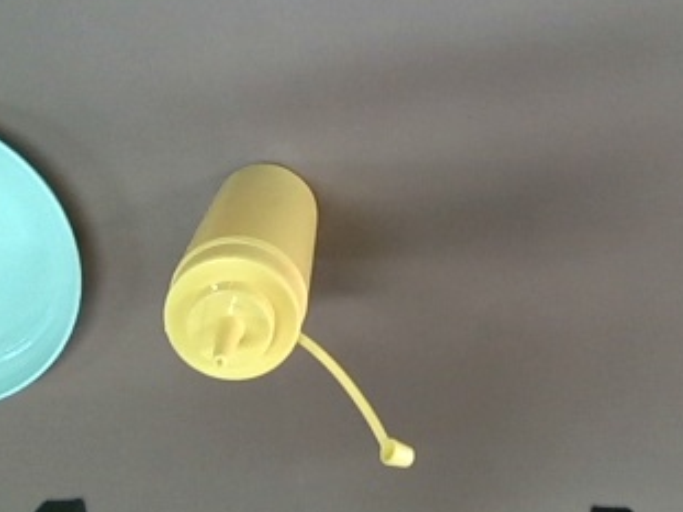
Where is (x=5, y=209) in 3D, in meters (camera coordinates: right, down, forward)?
(-0.208, -0.029, 0.543)

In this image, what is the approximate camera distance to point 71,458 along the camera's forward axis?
613mm

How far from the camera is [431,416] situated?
59.0 cm

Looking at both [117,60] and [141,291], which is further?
[141,291]

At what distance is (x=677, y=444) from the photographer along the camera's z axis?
1.937ft

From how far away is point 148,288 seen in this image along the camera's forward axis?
1.851ft

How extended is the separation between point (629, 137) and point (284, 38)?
21.9 cm

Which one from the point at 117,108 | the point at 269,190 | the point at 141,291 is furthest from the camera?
the point at 141,291

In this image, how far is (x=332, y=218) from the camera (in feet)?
1.77

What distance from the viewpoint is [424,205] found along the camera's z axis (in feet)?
1.75

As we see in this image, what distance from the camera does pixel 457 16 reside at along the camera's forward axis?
49.1 centimetres

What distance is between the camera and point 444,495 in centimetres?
61.3

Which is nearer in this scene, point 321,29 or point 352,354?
point 321,29

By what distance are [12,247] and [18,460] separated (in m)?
0.16

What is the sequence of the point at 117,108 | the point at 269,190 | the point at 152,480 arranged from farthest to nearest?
the point at 152,480, the point at 117,108, the point at 269,190

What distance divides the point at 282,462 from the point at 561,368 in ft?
0.67

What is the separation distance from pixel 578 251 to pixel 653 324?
7.5 cm

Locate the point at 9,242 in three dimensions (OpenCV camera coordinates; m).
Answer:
(-0.208, -0.009, 0.551)

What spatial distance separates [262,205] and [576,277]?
220mm

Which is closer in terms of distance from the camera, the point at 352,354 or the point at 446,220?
the point at 446,220

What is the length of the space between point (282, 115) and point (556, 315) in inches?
8.72

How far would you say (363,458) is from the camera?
1.982 feet

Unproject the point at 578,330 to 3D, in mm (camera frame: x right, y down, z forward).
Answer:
(159, 50, 561)
